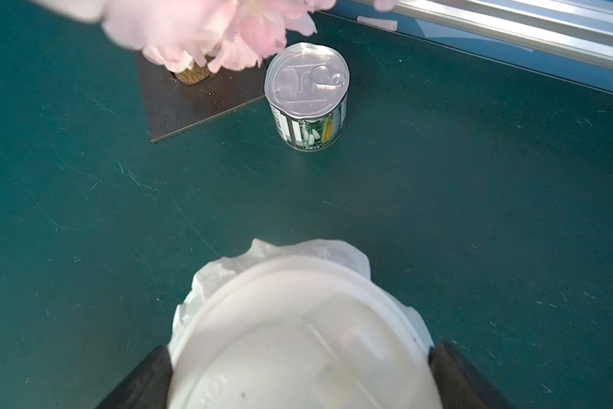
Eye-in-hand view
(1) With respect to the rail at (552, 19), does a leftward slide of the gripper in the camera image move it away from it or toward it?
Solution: away from it
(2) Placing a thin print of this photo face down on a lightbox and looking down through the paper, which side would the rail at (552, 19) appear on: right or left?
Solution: left
